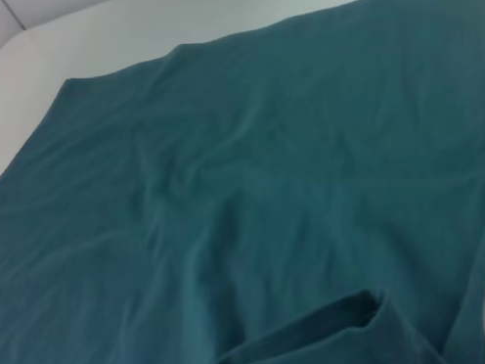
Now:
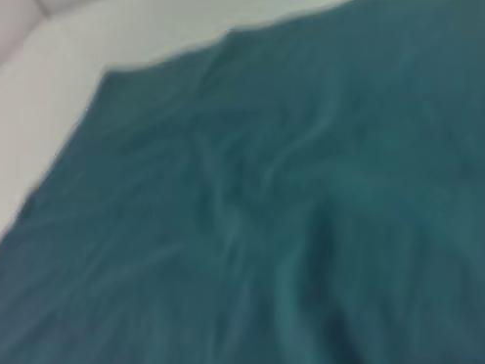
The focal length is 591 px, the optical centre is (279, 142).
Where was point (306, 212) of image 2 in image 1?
[217, 204]
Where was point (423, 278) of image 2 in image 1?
[296, 255]
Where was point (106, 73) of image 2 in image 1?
[67, 81]
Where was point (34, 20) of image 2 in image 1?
[11, 32]
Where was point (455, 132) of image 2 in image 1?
[343, 137]
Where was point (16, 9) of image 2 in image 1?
out of view
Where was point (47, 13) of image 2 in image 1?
[23, 26]
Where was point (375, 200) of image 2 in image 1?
[272, 193]
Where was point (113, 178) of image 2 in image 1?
[62, 176]
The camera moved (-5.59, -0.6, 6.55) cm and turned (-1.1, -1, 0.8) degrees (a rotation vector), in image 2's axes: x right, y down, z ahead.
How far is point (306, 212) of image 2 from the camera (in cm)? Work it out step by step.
Match in image 1: (217, 204)
Lens distortion: small
With the camera's turn undone = (217, 204) rotated by (1.1, 1, -0.8) degrees = (228, 193)
Parallax in x = 228 - 306 = -78 px
Pixels from centre = 228 - 279 = -51 px
Depth = (focal length · move right - pixels from centre · move ahead) / parallax = (591 · (-5.59) - (-51) · 6.55) / (-78) = (-3303.69 - (-334.05)) / (-78) = -2969.64 / (-78) = 38.1 cm
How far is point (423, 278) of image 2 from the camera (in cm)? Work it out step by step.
Match in image 1: (296, 255)
Lens distortion: small
With the camera's turn undone = (296, 255) rotated by (1.1, 1, -0.8) degrees = (308, 243)
Parallax in x = 308 - 423 = -115 px
Pixels from centre = 308 - 279 = 29 px
Depth = (focal length · move right - pixels from centre · move ahead) / parallax = (591 · (-5.59) - 29 · 6.55) / (-115) = (-3303.69 - 189.95) / (-115) = -3493.64 / (-115) = 30.4 cm
